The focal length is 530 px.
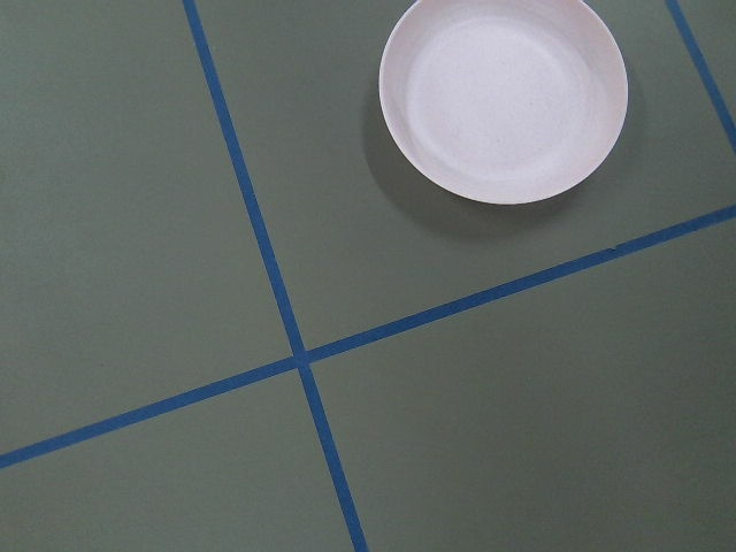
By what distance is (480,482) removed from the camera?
0.42m

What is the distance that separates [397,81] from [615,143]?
192 millimetres

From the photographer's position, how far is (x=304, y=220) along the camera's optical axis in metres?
0.45

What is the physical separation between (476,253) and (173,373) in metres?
0.27

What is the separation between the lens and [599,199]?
446mm

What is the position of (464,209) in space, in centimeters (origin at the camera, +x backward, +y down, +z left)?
(-44.6, -5.7, -8.0)

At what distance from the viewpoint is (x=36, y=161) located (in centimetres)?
45.6

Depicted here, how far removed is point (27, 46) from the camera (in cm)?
47.0

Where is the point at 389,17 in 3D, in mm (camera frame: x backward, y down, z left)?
(-469, -229, -19)

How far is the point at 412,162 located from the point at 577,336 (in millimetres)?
193

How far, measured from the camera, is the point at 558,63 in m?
0.46

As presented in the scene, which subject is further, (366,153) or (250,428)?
(366,153)

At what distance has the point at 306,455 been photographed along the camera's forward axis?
42.2 cm

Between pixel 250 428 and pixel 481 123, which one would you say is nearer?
pixel 250 428

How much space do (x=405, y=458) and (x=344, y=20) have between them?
14.79 inches

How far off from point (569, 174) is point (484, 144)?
73 mm

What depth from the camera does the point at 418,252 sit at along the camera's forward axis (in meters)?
0.44

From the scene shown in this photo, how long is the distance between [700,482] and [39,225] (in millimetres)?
575

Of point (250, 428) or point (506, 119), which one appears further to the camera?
point (506, 119)

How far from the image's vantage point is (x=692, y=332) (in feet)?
1.41

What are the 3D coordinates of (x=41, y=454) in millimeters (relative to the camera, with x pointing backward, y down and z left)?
(-424, 141, 260)
